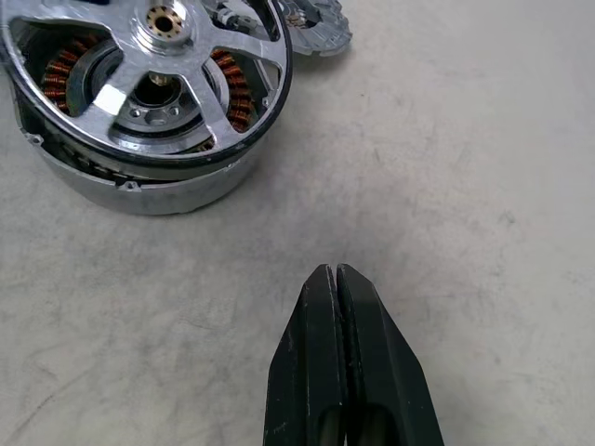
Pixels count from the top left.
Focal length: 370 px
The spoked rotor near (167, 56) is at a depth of 0.102 m.
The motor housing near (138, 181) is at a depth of 0.105 m.
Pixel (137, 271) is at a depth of 0.114 m.
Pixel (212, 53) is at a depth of 0.110 m.
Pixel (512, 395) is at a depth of 0.135 m.
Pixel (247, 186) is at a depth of 0.136 m.
